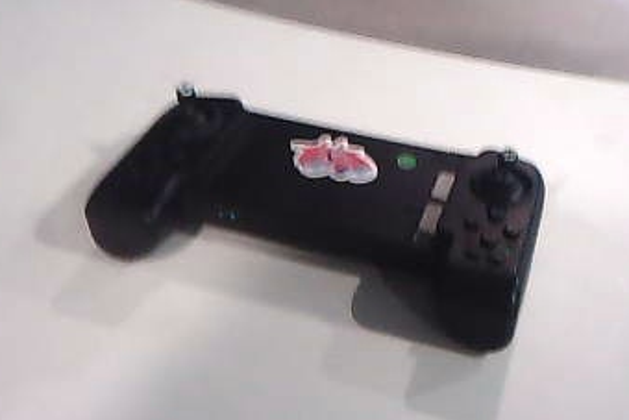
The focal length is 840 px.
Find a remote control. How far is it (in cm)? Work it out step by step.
Pixel: (454, 219)
Edges: (126, 154), (529, 260)
Span in pixels = sqrt((529 - 126)^2 + (260 - 154)^2) = 417 px
True span: about 21.0 cm
Depth = focal length * true span / span in pixels = 840 * 21.0 / 417 = 42.3 cm
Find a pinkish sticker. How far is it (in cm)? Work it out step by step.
Pixel: (322, 158)
Edges: (293, 153), (374, 162)
Span in pixels = sqrt((374 - 293)^2 + (162 - 153)^2) = 81 px
True span: about 4.4 cm
Depth = focal length * true span / span in pixels = 840 * 4.4 / 81 = 45.6 cm
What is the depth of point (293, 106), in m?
0.54
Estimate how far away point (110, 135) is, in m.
0.51
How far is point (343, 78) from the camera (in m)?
0.56
